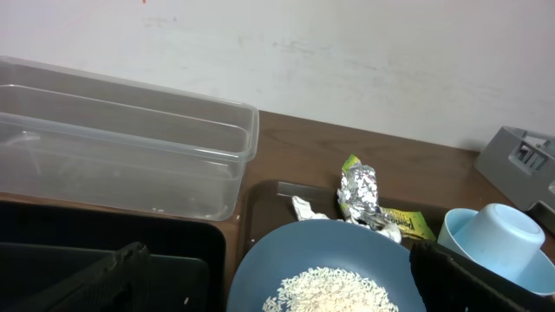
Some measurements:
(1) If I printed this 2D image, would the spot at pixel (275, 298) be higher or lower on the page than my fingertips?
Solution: lower
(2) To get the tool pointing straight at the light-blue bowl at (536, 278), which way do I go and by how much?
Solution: right 28.1 cm / down 18.2 cm
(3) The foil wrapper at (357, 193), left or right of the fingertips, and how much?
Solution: right 10.1 cm
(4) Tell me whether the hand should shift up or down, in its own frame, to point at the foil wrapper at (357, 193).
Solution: down
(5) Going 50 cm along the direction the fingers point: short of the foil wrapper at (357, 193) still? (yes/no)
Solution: no
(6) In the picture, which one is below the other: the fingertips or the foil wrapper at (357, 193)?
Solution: the fingertips
